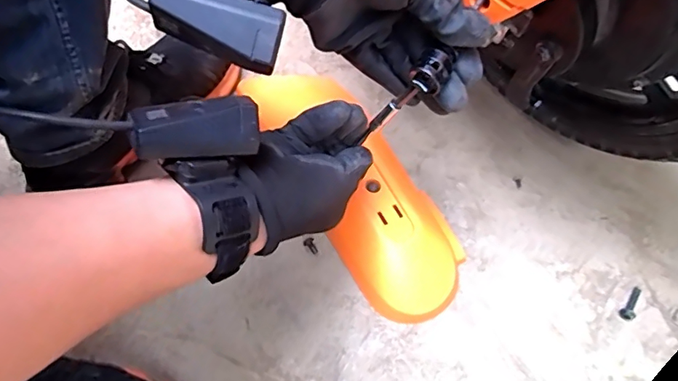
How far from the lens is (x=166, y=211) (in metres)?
0.266

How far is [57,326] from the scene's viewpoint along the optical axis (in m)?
0.216

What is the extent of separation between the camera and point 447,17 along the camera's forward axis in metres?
0.287

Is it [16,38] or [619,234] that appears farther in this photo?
[619,234]

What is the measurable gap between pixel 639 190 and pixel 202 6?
1.510ft

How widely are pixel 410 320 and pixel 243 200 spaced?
23.4 cm

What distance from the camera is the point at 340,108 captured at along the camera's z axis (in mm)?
347

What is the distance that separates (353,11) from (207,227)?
0.152 meters

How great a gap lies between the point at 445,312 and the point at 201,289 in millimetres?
230

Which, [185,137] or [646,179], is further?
[646,179]

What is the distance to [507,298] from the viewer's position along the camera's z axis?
1.504ft

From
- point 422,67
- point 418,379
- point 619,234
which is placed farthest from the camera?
point 619,234

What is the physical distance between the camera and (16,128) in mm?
418

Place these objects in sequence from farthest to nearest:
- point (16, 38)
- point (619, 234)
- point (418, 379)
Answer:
point (619, 234), point (418, 379), point (16, 38)

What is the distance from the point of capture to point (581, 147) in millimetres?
524

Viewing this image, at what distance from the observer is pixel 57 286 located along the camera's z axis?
0.699 ft

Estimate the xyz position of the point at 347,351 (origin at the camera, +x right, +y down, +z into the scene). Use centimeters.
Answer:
(0.7, 14.4, 44.1)

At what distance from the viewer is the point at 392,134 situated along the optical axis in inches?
21.38

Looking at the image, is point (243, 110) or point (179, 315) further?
point (179, 315)

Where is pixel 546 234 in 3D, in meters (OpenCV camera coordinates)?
(0.203, 0.043, 0.484)

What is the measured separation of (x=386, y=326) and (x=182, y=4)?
0.319 m

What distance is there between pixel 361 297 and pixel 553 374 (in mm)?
177

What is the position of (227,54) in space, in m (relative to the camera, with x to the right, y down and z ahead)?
(-0.060, -0.073, 0.266)
